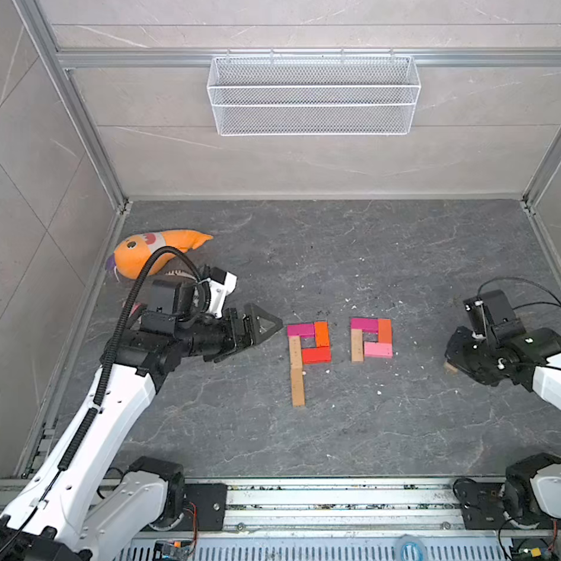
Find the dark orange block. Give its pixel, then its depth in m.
(385, 328), 0.965 m
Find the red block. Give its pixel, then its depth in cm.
(320, 353), 93.4 cm
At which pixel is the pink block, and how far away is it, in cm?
(372, 350), 92.8 cm
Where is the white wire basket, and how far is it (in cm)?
(289, 104), 95.2 cm
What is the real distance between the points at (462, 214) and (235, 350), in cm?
80.6
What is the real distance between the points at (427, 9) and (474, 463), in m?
0.885
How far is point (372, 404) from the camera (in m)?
0.867
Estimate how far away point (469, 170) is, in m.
1.209
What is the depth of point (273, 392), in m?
0.882
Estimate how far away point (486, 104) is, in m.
1.047
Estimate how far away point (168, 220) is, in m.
1.190
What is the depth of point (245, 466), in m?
0.796
